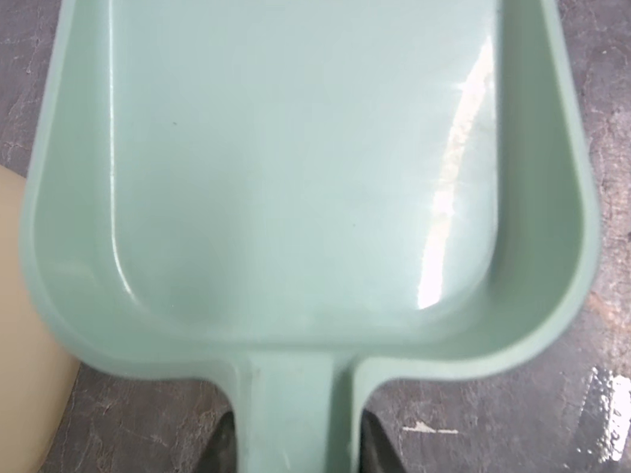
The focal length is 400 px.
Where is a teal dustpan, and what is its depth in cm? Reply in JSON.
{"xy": [302, 147], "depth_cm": 12.8}
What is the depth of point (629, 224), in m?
0.204
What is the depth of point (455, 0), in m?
0.130
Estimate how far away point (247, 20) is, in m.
0.134
